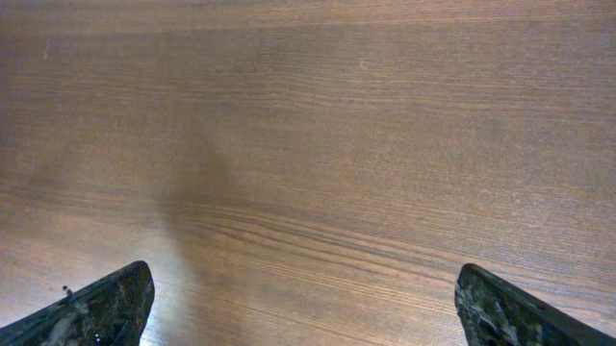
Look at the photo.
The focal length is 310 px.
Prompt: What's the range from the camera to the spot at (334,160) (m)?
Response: 0.347

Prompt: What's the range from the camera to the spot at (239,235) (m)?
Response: 0.365

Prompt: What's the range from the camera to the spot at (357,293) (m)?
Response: 0.318

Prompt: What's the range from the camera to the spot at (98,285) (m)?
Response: 0.076

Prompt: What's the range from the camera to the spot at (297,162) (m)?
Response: 0.358

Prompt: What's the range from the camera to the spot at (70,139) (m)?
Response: 0.465

